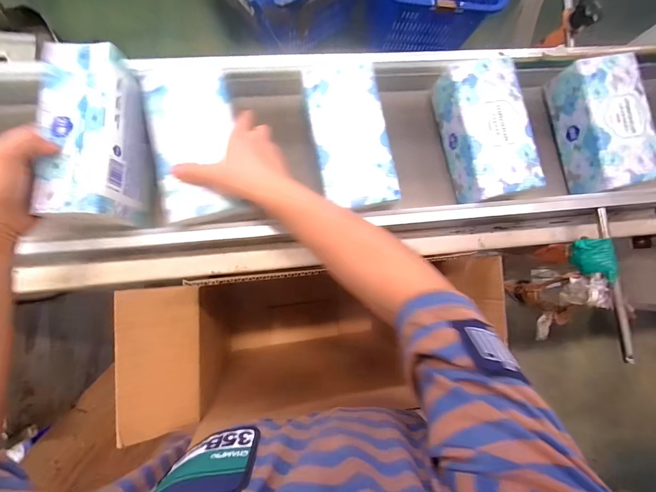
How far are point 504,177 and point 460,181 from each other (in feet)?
0.18

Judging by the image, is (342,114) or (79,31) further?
(79,31)

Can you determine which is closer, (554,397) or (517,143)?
(517,143)

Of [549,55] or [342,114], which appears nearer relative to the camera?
[342,114]

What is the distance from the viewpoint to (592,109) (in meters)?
0.40

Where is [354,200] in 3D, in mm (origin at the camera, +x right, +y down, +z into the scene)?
(30, -52, 366)

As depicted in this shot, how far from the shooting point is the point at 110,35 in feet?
4.15

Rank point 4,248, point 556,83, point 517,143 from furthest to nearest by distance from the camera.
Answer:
1. point 556,83
2. point 517,143
3. point 4,248

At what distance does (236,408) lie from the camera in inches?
17.52

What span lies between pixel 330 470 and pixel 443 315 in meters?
0.14

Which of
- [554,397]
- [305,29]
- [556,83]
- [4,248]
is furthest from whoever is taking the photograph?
[554,397]

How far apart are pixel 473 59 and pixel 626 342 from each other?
0.40 m

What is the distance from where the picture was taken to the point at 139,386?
1.240 ft

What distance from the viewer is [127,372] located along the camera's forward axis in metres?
0.37

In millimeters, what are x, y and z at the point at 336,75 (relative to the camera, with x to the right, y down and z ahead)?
(9, -200, 373)

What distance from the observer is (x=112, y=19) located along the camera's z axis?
125.7cm

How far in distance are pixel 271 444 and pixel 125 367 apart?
218 mm

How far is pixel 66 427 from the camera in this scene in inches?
28.39

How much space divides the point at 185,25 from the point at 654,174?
1.54m

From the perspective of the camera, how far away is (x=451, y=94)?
0.40m

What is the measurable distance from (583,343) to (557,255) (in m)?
1.24

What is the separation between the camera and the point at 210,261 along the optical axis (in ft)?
1.35

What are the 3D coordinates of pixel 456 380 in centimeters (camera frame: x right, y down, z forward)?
(8.9, 9.3, 22.1)
